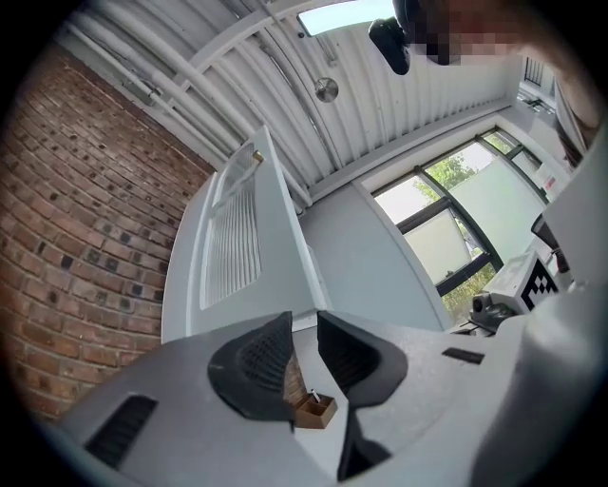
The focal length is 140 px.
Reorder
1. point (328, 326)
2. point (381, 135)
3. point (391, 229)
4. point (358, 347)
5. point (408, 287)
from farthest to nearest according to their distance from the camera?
point (381, 135)
point (391, 229)
point (408, 287)
point (328, 326)
point (358, 347)

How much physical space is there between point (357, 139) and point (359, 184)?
58.1cm

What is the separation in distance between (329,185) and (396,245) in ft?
3.740

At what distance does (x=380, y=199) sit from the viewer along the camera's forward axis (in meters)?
1.840

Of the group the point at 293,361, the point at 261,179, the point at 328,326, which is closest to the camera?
the point at 328,326

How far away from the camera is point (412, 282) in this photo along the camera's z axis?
3.486 ft

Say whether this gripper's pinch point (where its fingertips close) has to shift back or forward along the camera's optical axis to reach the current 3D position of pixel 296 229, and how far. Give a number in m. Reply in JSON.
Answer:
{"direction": "forward", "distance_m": 0.048}

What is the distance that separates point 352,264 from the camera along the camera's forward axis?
1394 mm

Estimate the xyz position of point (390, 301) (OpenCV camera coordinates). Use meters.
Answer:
(0.748, 0.530, 1.087)

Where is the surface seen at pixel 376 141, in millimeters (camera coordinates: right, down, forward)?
(960, -1340, 1577)

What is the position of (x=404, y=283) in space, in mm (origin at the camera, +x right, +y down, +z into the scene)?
(877, 378, 1095)

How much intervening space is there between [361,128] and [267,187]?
1.905m

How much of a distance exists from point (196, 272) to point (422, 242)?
6.686 ft

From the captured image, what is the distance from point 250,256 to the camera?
19.8 centimetres

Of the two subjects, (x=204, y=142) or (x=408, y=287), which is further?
(x=408, y=287)

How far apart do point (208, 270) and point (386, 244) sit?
146.0cm

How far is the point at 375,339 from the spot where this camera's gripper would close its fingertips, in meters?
0.057

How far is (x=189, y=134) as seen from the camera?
0.787 meters

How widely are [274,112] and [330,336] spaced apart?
67.47 inches

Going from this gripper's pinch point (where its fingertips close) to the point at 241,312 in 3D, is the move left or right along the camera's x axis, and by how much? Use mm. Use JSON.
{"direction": "left", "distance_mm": 84}

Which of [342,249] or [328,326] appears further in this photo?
[342,249]

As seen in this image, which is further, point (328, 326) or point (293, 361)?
point (293, 361)

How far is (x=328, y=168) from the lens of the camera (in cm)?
186.4

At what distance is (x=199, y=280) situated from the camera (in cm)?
25.0

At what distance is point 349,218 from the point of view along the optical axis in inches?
64.81

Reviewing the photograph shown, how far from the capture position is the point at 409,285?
1066 mm

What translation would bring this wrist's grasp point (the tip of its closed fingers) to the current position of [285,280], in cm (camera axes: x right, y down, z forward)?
(-2.8, -1.4, 3.3)
